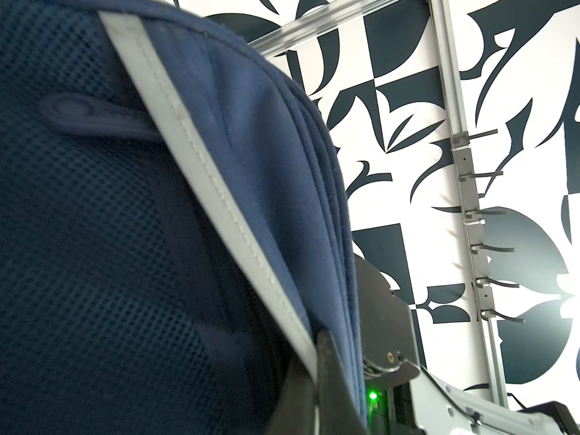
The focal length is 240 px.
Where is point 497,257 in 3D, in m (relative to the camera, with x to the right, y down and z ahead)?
(0.475, 0.087, 0.519)

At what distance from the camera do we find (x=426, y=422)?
0.170 metres

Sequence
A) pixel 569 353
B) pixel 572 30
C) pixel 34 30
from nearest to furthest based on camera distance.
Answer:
pixel 34 30 < pixel 572 30 < pixel 569 353

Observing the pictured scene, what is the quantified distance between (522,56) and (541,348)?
606 mm

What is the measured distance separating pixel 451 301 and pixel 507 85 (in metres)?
0.470

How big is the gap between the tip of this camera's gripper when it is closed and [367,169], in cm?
55.3

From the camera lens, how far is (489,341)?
1.826ft

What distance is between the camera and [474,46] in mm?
459

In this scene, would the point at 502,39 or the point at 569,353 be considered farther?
the point at 569,353

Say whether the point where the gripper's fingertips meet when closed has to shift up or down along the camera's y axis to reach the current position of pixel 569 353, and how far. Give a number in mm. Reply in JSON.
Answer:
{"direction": "down", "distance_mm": 241}

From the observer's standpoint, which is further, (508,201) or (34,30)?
(508,201)

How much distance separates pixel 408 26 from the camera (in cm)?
49.8

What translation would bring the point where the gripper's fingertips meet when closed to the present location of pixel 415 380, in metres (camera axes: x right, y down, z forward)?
(0.089, 0.069, 0.087)

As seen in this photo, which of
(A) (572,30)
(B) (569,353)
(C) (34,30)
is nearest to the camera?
(C) (34,30)

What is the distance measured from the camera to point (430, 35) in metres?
0.486

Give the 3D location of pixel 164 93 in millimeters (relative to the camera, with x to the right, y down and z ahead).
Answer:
(-30, -29, 62)

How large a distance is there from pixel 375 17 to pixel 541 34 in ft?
1.064

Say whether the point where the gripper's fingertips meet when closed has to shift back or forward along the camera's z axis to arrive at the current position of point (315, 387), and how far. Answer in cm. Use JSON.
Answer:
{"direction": "back", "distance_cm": 2.5}

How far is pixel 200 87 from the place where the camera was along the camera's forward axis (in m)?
0.070

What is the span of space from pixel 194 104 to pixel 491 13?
2.194ft

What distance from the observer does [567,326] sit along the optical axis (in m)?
0.496

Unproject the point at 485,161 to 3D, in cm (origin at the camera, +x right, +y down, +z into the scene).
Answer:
(42.7, -11.4, 49.2)

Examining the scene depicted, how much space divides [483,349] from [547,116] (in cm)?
51.7

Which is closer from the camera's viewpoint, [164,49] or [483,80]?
[164,49]

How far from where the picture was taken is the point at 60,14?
0.200 feet

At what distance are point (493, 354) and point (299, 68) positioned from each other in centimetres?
81.4

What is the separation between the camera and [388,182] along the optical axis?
1.898 feet
